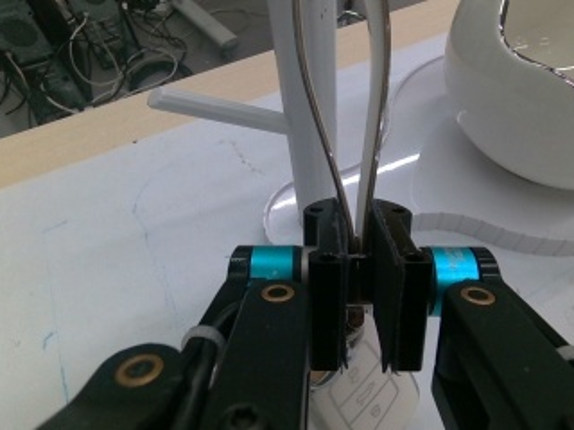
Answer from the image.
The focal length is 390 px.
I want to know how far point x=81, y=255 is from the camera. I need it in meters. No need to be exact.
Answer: 0.22m
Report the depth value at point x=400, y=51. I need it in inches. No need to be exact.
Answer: 12in
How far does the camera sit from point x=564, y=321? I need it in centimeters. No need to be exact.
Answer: 17cm
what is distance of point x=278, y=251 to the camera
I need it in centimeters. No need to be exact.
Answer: 9cm
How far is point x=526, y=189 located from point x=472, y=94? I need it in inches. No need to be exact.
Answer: 3in
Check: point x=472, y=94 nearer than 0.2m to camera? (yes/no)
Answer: yes
